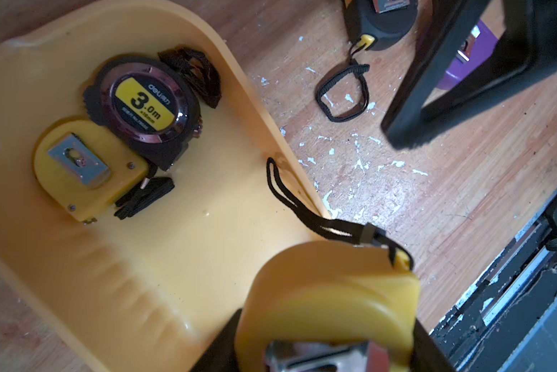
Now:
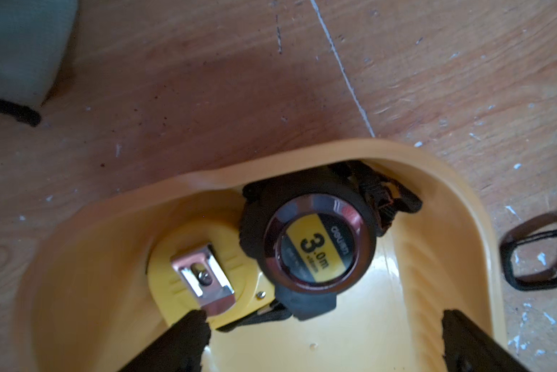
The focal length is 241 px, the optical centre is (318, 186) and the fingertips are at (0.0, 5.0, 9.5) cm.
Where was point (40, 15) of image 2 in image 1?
out of view
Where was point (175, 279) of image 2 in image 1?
[58, 169]
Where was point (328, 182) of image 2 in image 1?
[132, 56]
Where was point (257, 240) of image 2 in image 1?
[99, 109]
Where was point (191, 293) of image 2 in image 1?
[74, 176]
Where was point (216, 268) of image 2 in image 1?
[86, 151]
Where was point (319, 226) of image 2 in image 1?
[138, 87]
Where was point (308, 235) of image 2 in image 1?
[133, 95]
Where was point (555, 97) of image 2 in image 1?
out of view
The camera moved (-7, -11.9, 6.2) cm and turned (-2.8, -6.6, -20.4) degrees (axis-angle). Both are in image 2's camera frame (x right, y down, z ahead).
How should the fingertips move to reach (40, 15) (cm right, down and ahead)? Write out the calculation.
Match in image 1: out of view, so can't triangulate
Depth ≈ 10.1 cm
Right of the camera ≈ -11.7 cm
Down from the camera ≈ -6.7 cm
From the fingertips = (right, down, depth) - fingertips = (-11.7, -6.7, 10.1) - (0.0, 5.0, 9.5) = (-11.7, -11.7, 0.6) cm
Between the fingers? no
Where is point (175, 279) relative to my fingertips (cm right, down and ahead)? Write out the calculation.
Match in image 1: (58, 169)
Lens distortion: small
Without the rotation = (58, 169) rotated by (2.8, 6.6, 20.4) degrees = (130, 83)
Parallax in y = 83 - 279 = -196 px
Pixels from centre = 83 - 186 = -103 px
Depth = (focal length * move down - pixels from centre * move ahead) / parallax = (241 * (-11.9) - (-103) * 6.2) / (-196) = (-2867.9 - (-638.6)) / (-196) = -2229.3 / (-196) = 11.4 cm
Right of the camera ≈ -6.8 cm
Down from the camera ≈ 4.1 cm
From the fingertips = (right, down, depth) - fingertips = (-6.8, 4.1, 11.4) - (0.0, 5.0, 9.5) = (-6.8, -0.9, 1.9) cm
Between the fingers? no
